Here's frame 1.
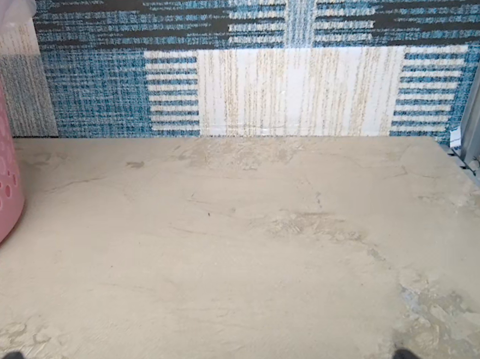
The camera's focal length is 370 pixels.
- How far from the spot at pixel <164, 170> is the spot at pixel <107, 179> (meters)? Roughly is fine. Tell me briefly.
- ~0.06 meters
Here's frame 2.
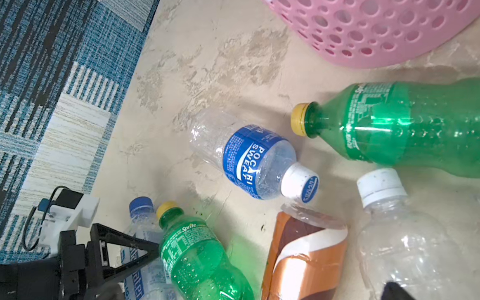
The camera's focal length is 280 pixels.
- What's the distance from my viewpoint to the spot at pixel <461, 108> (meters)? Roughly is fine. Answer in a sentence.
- It's 0.16 meters away.
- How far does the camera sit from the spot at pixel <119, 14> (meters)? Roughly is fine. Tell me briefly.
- About 0.67 meters.
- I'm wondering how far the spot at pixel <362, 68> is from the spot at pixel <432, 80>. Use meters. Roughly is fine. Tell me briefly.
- About 0.06 meters, straight-line.
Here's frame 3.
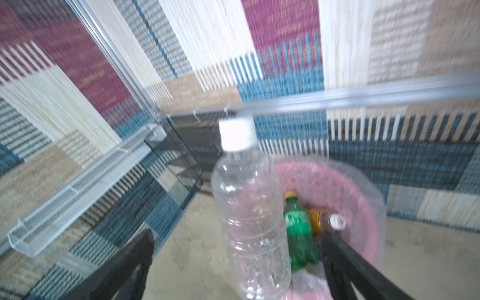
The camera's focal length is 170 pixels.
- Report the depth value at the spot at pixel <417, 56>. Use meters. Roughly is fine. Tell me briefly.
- Looks like 0.27 meters.
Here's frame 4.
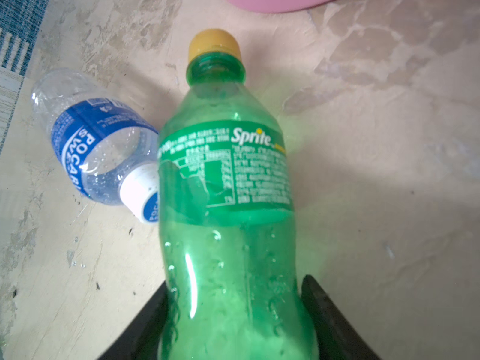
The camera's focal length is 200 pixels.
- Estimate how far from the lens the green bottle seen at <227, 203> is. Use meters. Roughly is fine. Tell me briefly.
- Roughly 0.07 meters from the viewpoint.
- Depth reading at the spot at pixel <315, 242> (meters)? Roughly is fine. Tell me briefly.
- Roughly 0.11 meters.
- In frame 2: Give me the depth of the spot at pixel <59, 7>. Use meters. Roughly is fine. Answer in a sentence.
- I'd say 0.59 meters.
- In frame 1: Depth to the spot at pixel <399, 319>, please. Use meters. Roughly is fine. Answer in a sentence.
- It's roughly 0.27 meters from the lens.
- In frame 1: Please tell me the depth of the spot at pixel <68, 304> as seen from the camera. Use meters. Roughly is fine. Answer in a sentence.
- I'd say 0.27 meters.
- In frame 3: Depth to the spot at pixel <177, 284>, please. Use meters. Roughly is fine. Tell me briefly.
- Looks like 0.57 meters.
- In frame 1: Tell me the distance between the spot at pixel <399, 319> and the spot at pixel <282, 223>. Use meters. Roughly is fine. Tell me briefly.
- Roughly 0.12 meters in a straight line.
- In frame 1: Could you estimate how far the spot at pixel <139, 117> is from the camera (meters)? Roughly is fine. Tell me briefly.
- About 0.50 meters.
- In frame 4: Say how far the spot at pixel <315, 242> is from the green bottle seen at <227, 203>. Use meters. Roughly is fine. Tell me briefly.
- Straight line: 0.07 meters.
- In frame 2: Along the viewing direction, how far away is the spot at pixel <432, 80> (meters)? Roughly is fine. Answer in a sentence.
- That's 0.23 meters.
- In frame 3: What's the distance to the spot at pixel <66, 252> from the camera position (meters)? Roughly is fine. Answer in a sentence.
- The camera is 0.51 meters from the spot at pixel <66, 252>.
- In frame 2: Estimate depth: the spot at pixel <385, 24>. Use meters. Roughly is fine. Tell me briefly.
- 0.21 meters.
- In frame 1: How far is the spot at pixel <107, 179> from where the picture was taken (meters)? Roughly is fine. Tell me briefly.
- About 0.40 meters from the camera.
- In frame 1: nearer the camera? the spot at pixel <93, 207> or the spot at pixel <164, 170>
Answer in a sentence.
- The spot at pixel <93, 207> is nearer.
